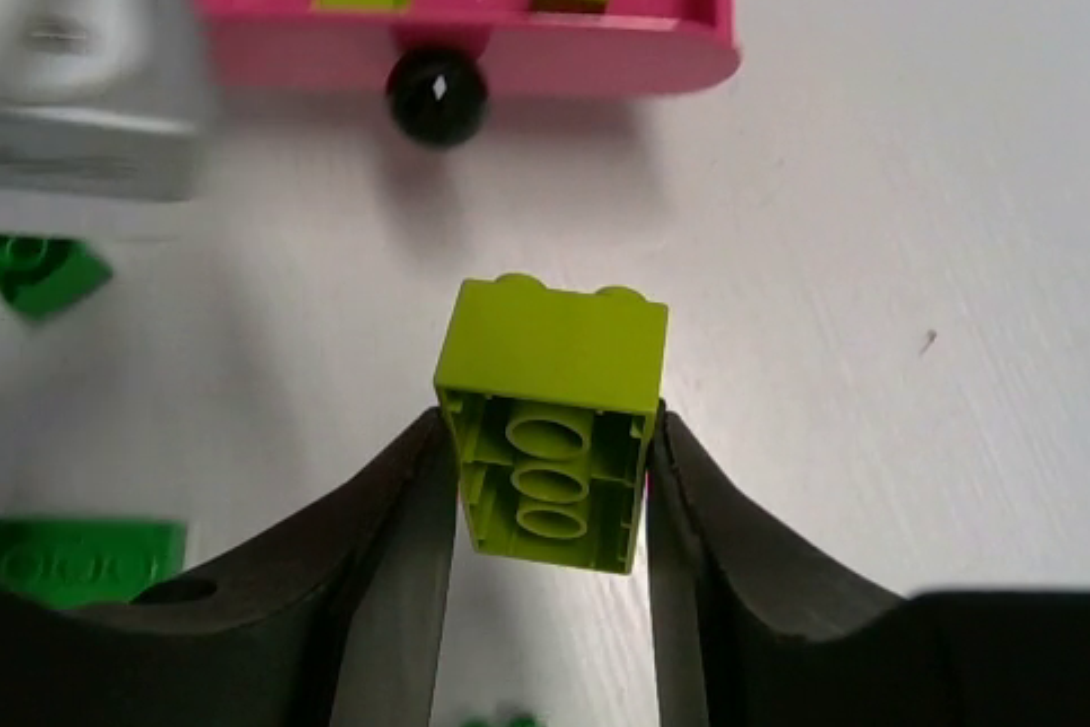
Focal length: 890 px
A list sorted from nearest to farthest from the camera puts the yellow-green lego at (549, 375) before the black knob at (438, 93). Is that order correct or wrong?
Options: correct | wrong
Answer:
correct
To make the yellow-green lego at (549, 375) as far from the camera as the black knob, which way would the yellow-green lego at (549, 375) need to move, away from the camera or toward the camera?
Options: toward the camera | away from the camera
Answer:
away from the camera
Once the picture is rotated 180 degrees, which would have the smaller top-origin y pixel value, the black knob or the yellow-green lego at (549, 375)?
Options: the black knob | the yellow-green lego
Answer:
the yellow-green lego
